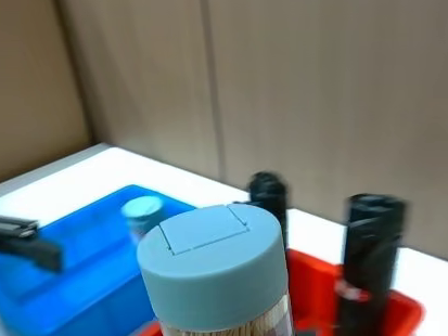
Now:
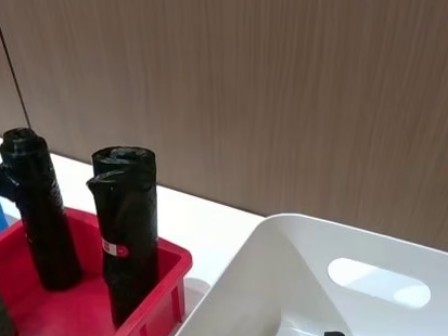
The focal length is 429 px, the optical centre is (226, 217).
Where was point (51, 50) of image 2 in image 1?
[259, 97]
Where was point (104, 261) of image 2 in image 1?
[337, 304]
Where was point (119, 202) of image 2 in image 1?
[372, 248]
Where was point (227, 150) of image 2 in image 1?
[438, 197]
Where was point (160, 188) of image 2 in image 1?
hidden
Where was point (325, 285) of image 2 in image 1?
out of view
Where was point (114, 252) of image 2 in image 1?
[354, 296]
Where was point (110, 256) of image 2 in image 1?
[344, 300]
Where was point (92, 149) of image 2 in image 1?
hidden
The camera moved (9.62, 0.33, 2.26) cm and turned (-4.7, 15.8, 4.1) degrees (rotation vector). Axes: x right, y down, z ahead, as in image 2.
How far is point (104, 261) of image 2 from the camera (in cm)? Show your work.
In image 1: (337, 304)
Lens distortion: small
Without the rotation = (337, 304) rotated by (4.7, -15.8, -4.1) degrees = (220, 262)
Parallax in x = 220 − 104 = 116 px
Pixels from centre = 220 − 226 = -6 px
Depth = (focal length × move right − pixels from centre × move ahead) / parallax = (429 × 9.62 − (-6) × 2.26) / 116 = (4126.98 − (-13.56)) / 116 = 4140.54 / 116 = 35.7 cm
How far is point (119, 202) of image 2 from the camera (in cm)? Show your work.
In image 1: (372, 248)
Lens distortion: small
Without the rotation = (372, 248) rotated by (4.7, -15.8, -4.1) degrees = (249, 206)
Parallax in x = 249 − 119 = 130 px
Pixels from centre = 249 − 226 = 23 px
Depth = (focal length × move right − pixels from centre × move ahead) / parallax = (429 × 9.62 − 23 × 2.26) / 130 = (4126.98 − 51.98) / 130 = 4075 / 130 = 31.3 cm
